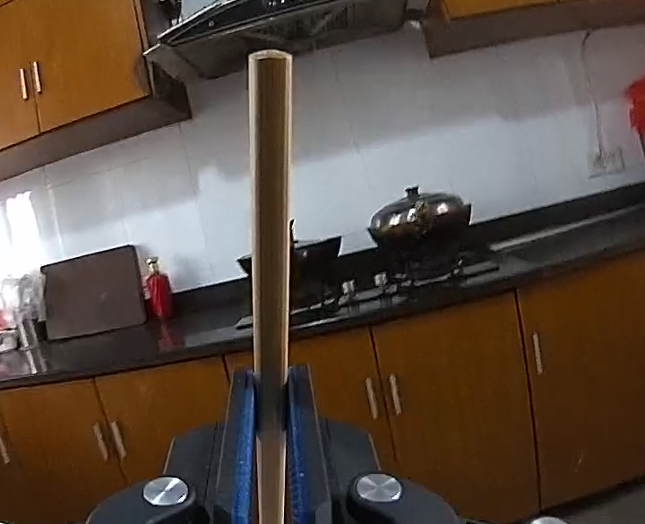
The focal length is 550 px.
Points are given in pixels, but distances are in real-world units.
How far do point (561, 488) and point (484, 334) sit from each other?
53.0 centimetres

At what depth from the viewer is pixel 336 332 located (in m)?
1.366

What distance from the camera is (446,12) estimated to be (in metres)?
1.496

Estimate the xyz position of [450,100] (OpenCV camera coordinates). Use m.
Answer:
(0.458, -0.564, 1.867)

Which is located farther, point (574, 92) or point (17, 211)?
point (17, 211)

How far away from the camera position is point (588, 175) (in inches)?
72.75

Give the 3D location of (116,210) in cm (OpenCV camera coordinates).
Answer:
(-76.5, -19.2, 196.1)

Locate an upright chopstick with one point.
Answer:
(270,235)

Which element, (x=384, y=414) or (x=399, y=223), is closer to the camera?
(x=384, y=414)

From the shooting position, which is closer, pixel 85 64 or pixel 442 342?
pixel 442 342

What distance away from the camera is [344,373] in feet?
4.494

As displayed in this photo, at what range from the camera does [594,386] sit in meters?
1.334

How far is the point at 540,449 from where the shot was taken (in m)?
1.357

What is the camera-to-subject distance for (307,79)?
74.50 inches

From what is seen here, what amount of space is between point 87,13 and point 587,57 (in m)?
1.786

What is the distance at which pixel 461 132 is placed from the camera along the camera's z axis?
6.137 feet

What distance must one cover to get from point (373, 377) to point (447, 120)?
0.983m

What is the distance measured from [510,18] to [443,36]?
0.227m
